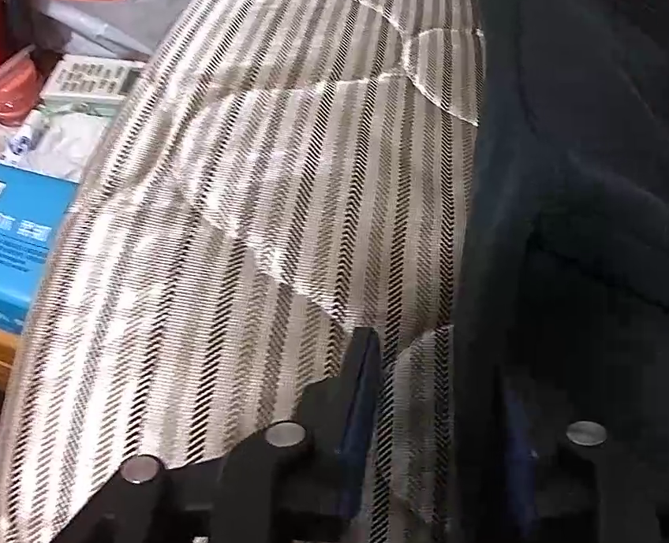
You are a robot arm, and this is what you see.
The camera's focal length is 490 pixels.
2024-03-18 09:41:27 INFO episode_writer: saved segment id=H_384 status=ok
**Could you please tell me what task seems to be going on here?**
Possibly handling the dark cloth

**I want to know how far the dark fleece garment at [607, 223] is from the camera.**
12.3 cm.

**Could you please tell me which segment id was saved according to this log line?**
The saved segment id is H_384.

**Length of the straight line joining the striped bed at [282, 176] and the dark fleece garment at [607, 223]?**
10.0 cm.

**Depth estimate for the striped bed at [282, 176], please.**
15.0 cm.

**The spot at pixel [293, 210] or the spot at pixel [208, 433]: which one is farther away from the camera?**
The spot at pixel [293, 210].

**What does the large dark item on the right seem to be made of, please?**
Soft fabric, perhaps fleece

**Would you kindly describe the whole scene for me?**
A dark gripper reaches in from the bottom of the view, over a shiny quilted surface with light and dark stripes. A large piece of dark fabric covers the right side. On the left there are assorted items, including a blue box-like object, something white and crumpled, and a pale object with rows of buttons.

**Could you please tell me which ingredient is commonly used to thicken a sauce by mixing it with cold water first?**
Cornstarch

